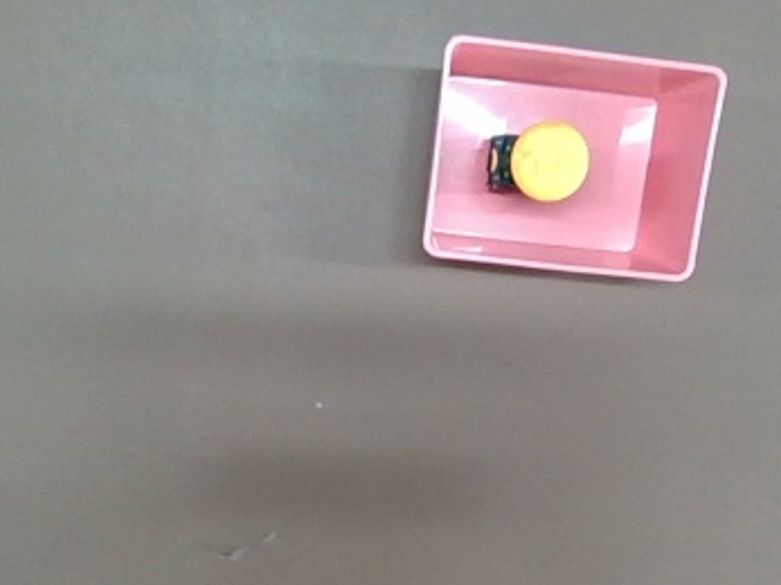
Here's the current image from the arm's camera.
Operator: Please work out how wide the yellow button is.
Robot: 39 mm
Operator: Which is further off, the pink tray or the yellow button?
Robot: the pink tray
